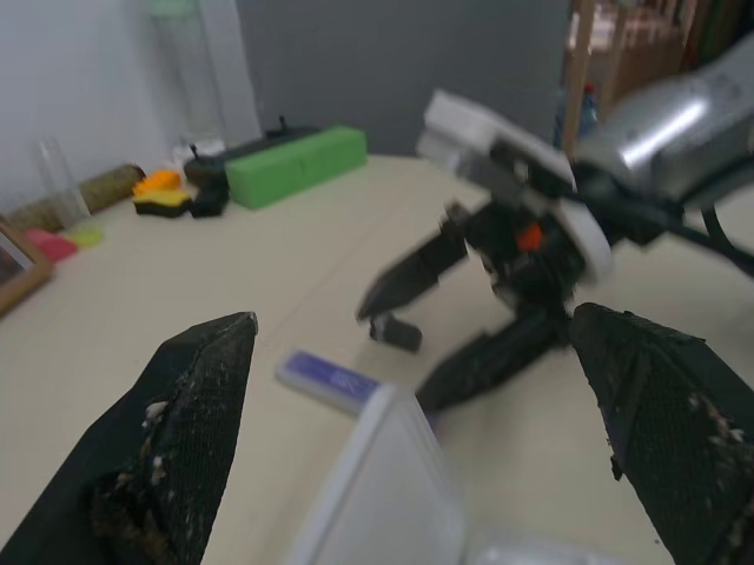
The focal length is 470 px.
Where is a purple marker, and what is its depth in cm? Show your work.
Location: (335, 380)
Edges: (318, 399), (335, 362)
Apparent size = sqrt((335 - 318)^2 + (399 - 362)^2) = 41 px
Real size: about 2.7 cm
Depth = focal length * real size / apparent size = 470 * 2.7 / 41 = 31.0 cm
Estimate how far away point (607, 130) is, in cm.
22.5
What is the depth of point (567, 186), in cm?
18.8
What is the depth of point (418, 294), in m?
0.266
